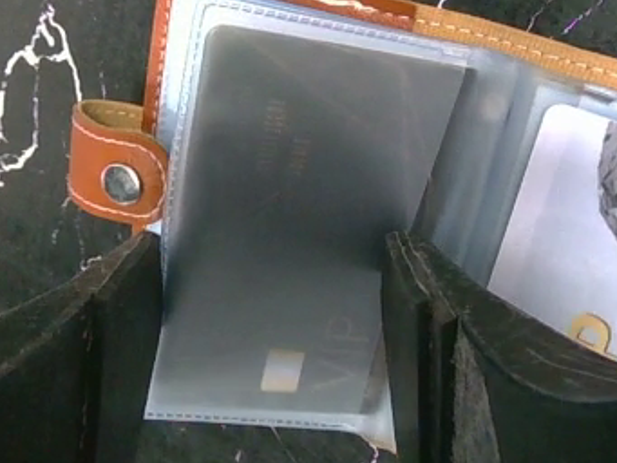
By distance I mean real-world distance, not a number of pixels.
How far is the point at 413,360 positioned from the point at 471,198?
41mm

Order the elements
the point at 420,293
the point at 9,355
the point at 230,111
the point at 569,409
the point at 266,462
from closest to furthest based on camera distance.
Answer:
the point at 569,409, the point at 9,355, the point at 420,293, the point at 230,111, the point at 266,462

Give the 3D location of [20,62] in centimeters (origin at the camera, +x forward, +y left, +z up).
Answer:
(18.2, 7.5, 4.4)

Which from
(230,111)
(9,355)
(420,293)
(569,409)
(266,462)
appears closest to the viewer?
(569,409)

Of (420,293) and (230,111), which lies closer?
(420,293)

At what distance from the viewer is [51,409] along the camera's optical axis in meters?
0.078

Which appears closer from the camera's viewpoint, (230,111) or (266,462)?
(230,111)

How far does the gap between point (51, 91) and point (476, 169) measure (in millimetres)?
111

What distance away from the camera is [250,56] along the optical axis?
124 mm

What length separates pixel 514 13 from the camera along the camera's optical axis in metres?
0.132

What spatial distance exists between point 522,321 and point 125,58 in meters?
0.116

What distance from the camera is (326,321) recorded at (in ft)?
0.498

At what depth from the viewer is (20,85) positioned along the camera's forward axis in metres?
0.185

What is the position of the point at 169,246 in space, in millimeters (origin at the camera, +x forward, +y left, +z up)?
(140, 27, -3)

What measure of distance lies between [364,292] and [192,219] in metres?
0.039

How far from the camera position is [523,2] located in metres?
0.130

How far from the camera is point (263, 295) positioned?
147mm

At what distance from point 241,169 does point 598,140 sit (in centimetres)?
6.4

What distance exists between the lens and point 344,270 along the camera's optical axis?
0.481ft

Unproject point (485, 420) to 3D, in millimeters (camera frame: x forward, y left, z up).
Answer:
(72, -17, -19)

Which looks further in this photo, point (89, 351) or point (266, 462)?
point (266, 462)

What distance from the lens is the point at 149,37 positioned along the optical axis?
0.539ft

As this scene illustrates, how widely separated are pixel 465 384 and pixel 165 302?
79 millimetres
